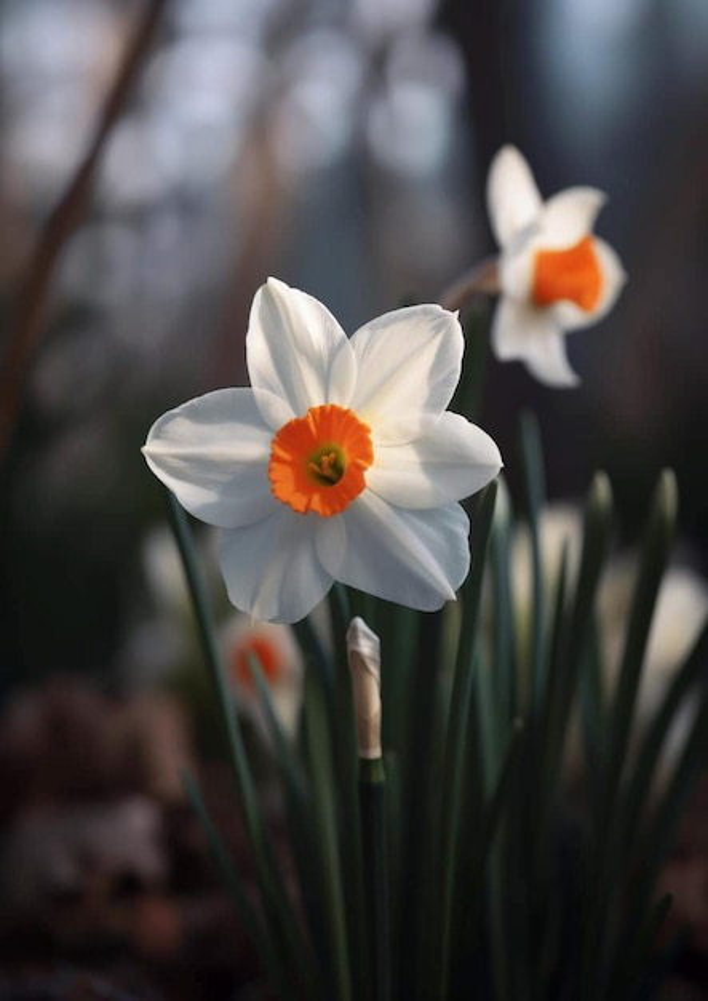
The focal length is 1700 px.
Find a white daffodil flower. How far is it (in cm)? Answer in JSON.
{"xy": [331, 458], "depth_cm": 33.6}
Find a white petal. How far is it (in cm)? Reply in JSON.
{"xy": [398, 550], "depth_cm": 33.3}
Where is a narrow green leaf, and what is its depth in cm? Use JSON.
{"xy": [328, 830], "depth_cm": 40.3}
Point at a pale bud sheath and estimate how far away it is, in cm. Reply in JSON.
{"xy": [365, 686], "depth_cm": 33.6}
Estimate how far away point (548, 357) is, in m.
0.44
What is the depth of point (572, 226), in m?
0.44
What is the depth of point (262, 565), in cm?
33.9
